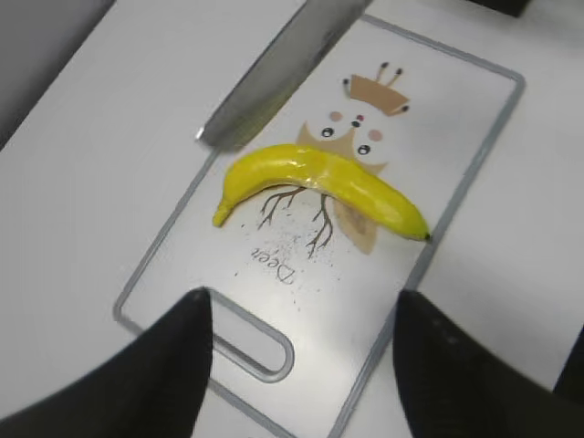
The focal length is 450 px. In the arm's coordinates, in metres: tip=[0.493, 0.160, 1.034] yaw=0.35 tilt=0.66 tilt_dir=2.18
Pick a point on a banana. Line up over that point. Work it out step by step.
Banana: at (319, 182)
Spot straight below the gripper: (359, 330)
Error right in the picture ≈ -0.028 m
Error up in the picture ≈ 0.117 m
Picture right, in the arm's axes = (cos(yaw), sin(yaw)) = (cos(0.35), sin(0.35)) = (0.939, 0.343)
Picture up, in the arm's axes = (-sin(yaw), cos(yaw)) = (-0.343, 0.939)
Move = error right * picture right + error up * picture up = -0.028 * (0.939, 0.343) + 0.117 * (-0.343, 0.939) = (-0.066, 0.100) m
Target = tip + move = (0.493, 0.160) + (-0.066, 0.100) = (0.427, 0.260) m
Length of the move = sqrt((-0.066)^2 + 0.100^2) = 0.120 m
Already lined up (within 0.02 m)? 0.120 >= 0.02, so no
